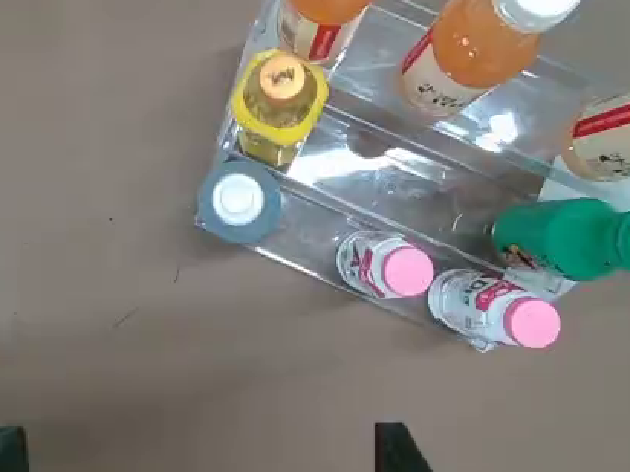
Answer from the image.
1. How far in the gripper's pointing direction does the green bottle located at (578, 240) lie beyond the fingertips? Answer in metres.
Approximately 0.285 metres.
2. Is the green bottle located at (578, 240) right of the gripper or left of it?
Right.
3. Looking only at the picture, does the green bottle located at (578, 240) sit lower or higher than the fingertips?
Higher.
